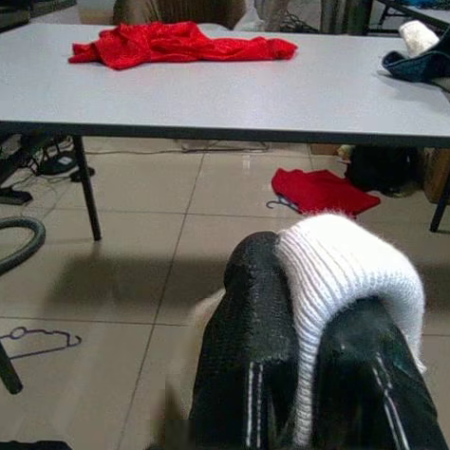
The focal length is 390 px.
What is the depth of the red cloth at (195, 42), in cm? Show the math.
Physical size ≈ 39.5 cm
Edges: (72, 50), (264, 38)
Size in the image = sqrt((264 - 72)^2 + (50 - 38)^2) = 192 px
Depth = focal length * physical size / size in the image = 390 * 39.5 / 192 = 80.2 cm
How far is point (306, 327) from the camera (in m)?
0.062
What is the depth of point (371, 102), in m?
0.606
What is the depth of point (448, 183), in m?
1.325
